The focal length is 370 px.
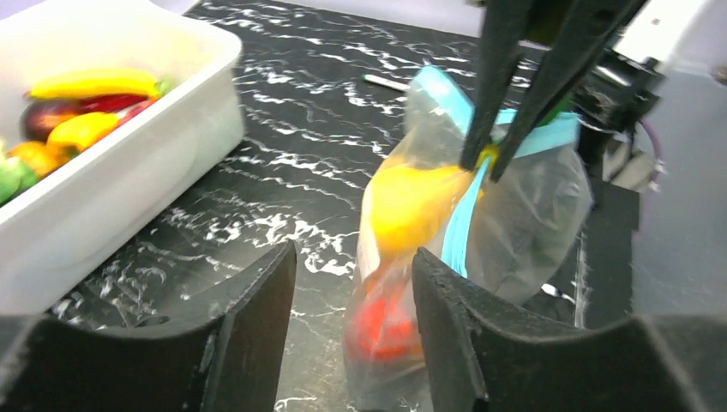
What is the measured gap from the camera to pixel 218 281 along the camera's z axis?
41.7 cm

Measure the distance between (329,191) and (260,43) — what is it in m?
0.38

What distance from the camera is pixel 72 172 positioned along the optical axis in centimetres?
32.5

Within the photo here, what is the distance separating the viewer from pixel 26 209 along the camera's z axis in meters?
0.31

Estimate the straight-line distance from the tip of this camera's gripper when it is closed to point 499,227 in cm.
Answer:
10.3

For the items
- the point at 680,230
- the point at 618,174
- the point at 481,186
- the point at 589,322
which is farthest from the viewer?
the point at 618,174

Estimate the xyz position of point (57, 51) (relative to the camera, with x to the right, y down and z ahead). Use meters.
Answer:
(-0.422, -0.222, 0.515)

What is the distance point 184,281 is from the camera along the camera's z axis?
417 millimetres

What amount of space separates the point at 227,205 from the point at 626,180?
523 mm

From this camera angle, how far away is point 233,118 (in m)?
0.49

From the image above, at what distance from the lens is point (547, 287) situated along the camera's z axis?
405mm

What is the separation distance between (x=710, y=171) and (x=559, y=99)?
49.7 cm

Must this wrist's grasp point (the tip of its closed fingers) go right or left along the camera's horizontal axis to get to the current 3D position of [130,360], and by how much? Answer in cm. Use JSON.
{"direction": "left", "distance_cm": 2.8}

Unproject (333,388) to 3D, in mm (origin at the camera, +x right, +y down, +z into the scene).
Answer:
(-23, 170, 351)

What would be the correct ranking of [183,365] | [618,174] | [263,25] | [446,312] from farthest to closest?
1. [263,25]
2. [618,174]
3. [446,312]
4. [183,365]

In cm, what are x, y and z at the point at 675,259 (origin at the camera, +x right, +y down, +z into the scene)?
(36.7, 5.8, 42.1)

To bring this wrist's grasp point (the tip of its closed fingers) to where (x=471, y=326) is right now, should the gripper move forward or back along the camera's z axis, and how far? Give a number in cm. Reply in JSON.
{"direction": "back", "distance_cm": 7.4}

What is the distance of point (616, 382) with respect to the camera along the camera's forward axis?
37 mm

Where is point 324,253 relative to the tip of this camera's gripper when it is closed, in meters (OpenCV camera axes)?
(-0.036, 0.033, 0.285)

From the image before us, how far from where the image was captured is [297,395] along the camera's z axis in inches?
13.73

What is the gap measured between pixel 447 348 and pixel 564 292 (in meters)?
0.37

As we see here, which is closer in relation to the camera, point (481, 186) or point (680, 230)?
point (481, 186)

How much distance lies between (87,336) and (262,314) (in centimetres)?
6.7

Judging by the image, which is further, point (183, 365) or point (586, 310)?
point (586, 310)

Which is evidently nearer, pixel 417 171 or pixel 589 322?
pixel 417 171

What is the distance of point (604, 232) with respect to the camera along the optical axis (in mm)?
441

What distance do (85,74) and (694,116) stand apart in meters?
0.91
